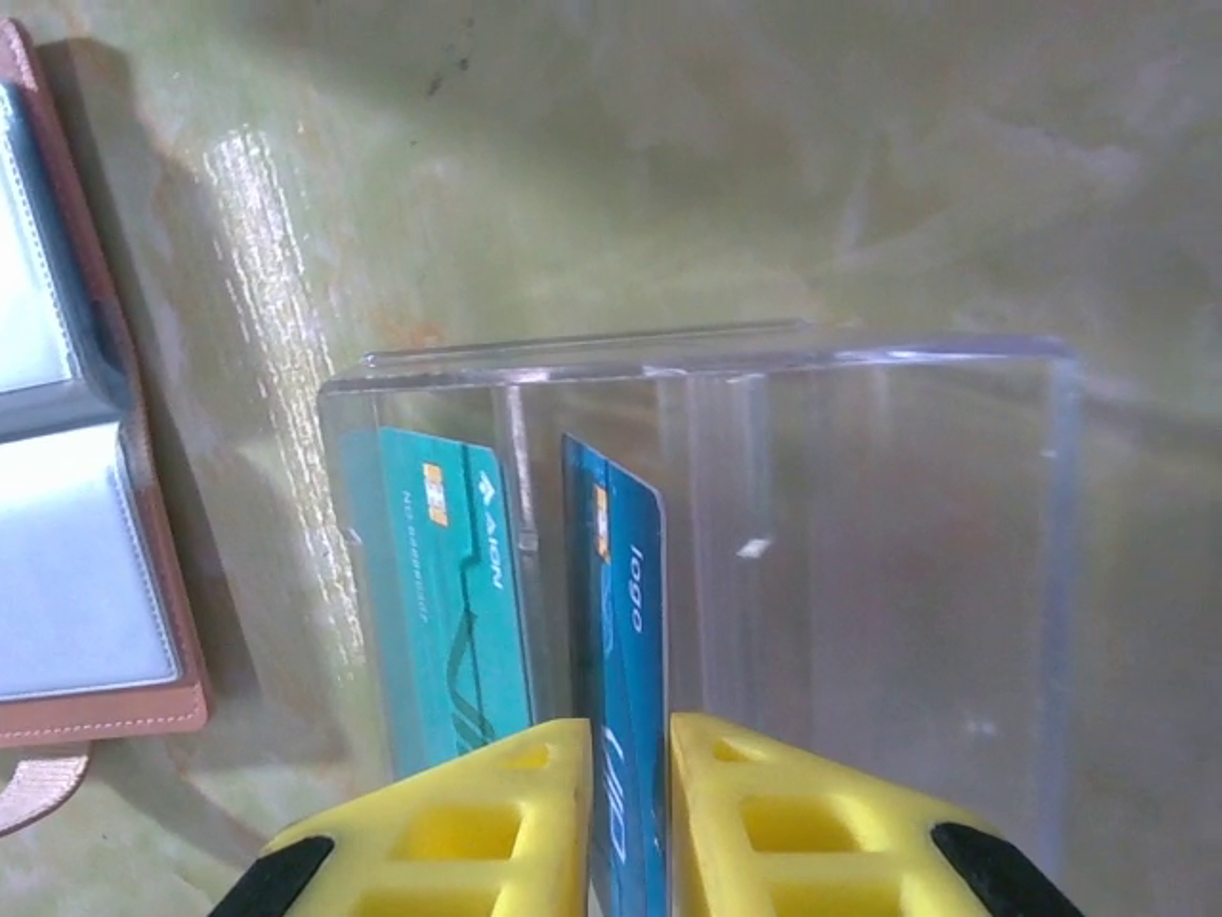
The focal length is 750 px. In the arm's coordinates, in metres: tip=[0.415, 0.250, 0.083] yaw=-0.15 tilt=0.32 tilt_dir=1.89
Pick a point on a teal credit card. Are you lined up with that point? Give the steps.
Teal credit card: pixel (430, 514)
Where the gripper would land: (638, 720)
Offset right in the picture ≈ -0.041 m
Offset up in the picture ≈ 0.021 m
Picture right, in the arm's axes = (cos(yaw), sin(yaw)) = (cos(-0.15), sin(-0.15)) = (0.989, -0.149)
Picture up, in the arm's axes = (-sin(yaw), cos(yaw)) = (0.149, 0.989)
Move = offset right * picture right + offset up * picture up = -0.041 * (0.989, -0.149) + 0.021 * (0.149, 0.989) = (-0.037, 0.027) m
New position = tip + move = (0.415, 0.250) + (-0.037, 0.027) = (0.378, 0.277) m
Length of the move = sqrt((-0.037)^2 + 0.027^2) = 0.046 m
Lined up (within 0.02 m)? 0.046 >= 0.02, so no
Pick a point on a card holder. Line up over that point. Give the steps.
Card holder: pixel (100, 648)
Where the gripper would land: (638, 720)
Offset right in the picture ≈ -0.135 m
Offset up in the picture ≈ -0.016 m (as if seen from straight overhead; perspective puts the point's pixel above the landing spot)
Picture right, in the arm's axes = (cos(yaw), sin(yaw)) = (cos(-0.15), sin(-0.15)) = (0.989, -0.149)
Picture up, in the arm's axes = (-sin(yaw), cos(yaw)) = (0.149, 0.989)
Move = offset right * picture right + offset up * picture up = -0.135 * (0.989, -0.149) + (-0.016) * (0.149, 0.989) = (-0.136, 0.004) m
New position = tip + move = (0.415, 0.250) + (-0.136, 0.004) = (0.279, 0.254) m
Length of the move = sqrt((-0.136)^2 + 0.004^2) = 0.136 m
Lined up to begin with (within 0.02 m)? 0.136 >= 0.02, so no
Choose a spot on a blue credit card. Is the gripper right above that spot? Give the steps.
Blue credit card: pixel (613, 511)
Where the gripper would land: (638, 720)
Offset right in the picture ≈ -0.003 m
Offset up in the picture ≈ 0.028 m
Picture right, in the arm's axes = (cos(yaw), sin(yaw)) = (cos(-0.15), sin(-0.15)) = (0.989, -0.149)
Picture up, in the arm's axes = (-sin(yaw), cos(yaw)) = (0.149, 0.989)
Move = offset right * picture right + offset up * picture up = -0.003 * (0.989, -0.149) + 0.028 * (0.149, 0.989) = (0.001, 0.028) m
New position = tip + move = (0.415, 0.250) + (0.001, 0.028) = (0.416, 0.278) m
Length of the move = sqrt(0.001^2 + 0.028^2) = 0.028 m
Lined up (within 0.02 m)? 0.028 >= 0.02, so no
